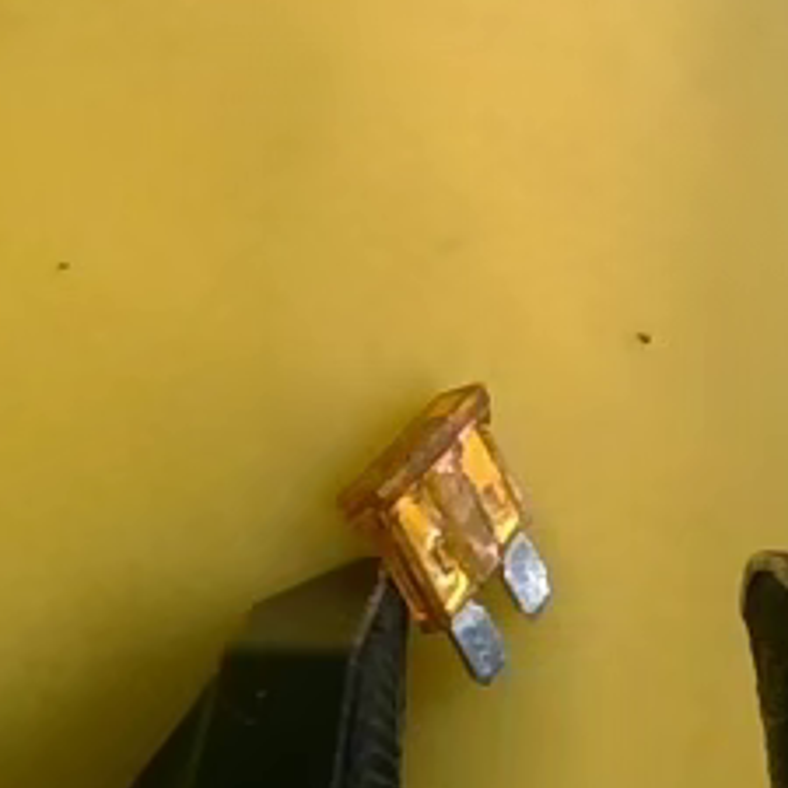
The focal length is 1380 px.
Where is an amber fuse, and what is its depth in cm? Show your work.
Pixel: (450, 527)
Edge pixels: (402, 431), (525, 614)
Size in pixels = √((525 - 402)² + (614 - 431)²) = 220 px
True size ≈ 1.7 cm
Distance from the camera = focal length · true size / size in pixels = 1380 · 1.7 / 220 = 10.7 cm
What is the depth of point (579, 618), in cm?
11.4
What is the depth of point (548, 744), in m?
0.11
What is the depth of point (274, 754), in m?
0.07
